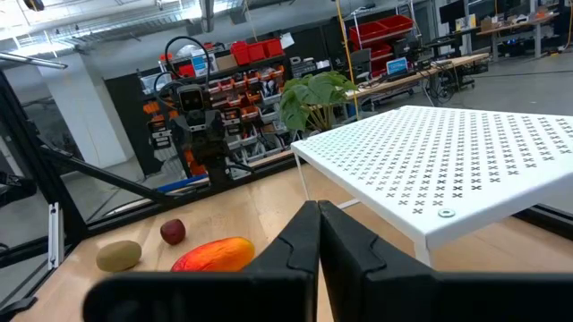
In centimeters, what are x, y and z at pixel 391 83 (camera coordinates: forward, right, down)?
(248.2, 90.1, -68.2)

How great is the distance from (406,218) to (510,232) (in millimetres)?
265

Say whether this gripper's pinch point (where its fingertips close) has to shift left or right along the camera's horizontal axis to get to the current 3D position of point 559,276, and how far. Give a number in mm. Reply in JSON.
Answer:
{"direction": "right", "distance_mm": 22}

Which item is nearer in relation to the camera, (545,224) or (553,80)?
(545,224)

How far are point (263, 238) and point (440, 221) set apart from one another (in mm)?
346

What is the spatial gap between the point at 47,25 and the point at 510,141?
5293mm

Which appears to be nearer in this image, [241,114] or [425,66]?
[241,114]

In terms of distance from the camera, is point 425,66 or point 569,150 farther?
point 425,66

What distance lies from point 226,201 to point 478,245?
0.509 metres

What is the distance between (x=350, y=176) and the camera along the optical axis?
0.277 meters

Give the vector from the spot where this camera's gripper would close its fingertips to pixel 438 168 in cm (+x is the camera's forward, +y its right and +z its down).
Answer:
(13.2, 11.6, -1.3)

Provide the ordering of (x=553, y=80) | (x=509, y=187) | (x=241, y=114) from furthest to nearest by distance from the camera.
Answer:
(x=553, y=80)
(x=241, y=114)
(x=509, y=187)

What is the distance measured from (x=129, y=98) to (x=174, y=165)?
1.946 metres

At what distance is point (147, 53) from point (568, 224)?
542.6 cm

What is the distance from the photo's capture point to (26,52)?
4.062 metres

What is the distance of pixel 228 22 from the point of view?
4743 millimetres

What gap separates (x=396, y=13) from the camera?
5.315 m

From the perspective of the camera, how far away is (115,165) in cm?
490.8

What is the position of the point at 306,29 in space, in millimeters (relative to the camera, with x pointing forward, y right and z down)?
(4722, 315, -2196)

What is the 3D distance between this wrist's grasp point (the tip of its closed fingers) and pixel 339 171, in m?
0.193

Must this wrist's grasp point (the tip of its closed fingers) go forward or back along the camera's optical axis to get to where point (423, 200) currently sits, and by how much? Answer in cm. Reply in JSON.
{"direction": "forward", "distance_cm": 9.2}

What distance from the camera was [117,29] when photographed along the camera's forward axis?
4.358 meters

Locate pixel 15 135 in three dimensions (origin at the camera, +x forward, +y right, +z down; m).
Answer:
(0.611, -0.583, -0.058)

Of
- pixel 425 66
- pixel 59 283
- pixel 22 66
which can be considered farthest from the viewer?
pixel 22 66

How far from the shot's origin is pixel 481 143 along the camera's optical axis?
0.870ft

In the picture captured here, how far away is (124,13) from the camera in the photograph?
166.23 inches

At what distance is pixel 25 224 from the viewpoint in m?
3.750
